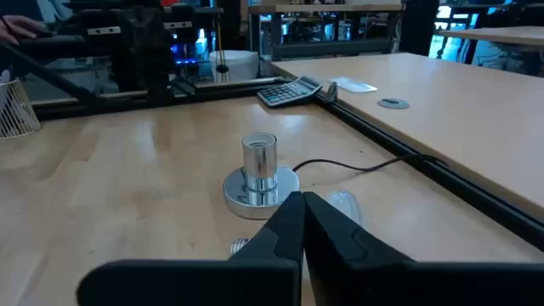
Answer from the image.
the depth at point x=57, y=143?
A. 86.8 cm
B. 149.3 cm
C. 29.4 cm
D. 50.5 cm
D
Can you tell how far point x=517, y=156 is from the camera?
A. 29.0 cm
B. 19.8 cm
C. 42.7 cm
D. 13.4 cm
C
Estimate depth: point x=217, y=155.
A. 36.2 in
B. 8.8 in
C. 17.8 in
C
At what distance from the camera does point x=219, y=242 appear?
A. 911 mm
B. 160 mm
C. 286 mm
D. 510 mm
C
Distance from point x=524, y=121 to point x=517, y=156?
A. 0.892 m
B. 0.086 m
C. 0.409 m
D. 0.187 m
D
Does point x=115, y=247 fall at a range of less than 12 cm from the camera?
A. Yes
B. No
B
